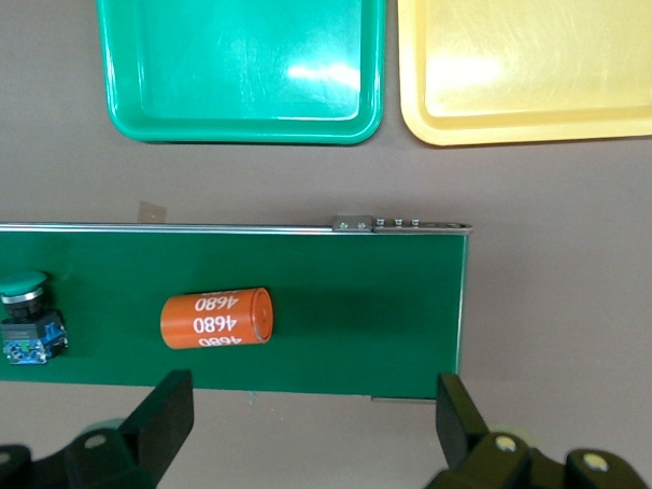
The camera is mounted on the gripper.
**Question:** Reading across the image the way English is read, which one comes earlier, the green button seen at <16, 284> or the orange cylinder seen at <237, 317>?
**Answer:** the green button

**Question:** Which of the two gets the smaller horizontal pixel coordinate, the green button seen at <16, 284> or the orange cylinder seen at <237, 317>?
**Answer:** the green button

